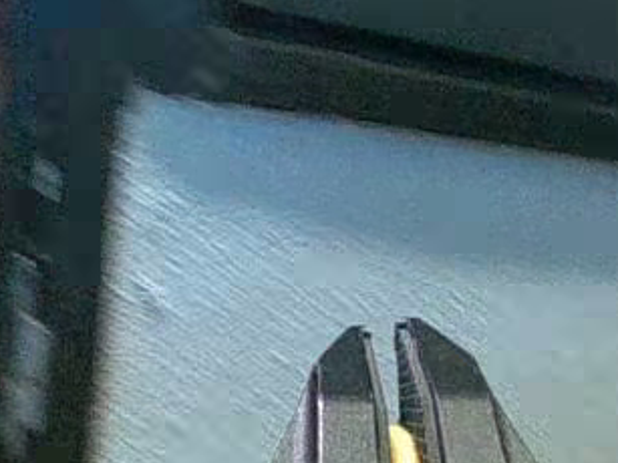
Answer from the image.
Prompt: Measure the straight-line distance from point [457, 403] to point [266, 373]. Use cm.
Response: 21.3 centimeters.

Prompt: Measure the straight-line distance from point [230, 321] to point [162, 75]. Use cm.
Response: 8.8 centimeters.

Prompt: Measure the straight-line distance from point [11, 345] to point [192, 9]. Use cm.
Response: 12.5 centimeters.

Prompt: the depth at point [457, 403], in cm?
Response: 8.6 centimeters.

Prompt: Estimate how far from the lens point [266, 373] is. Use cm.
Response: 29.3 centimeters.

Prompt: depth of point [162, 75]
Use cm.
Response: 24.8 centimeters.

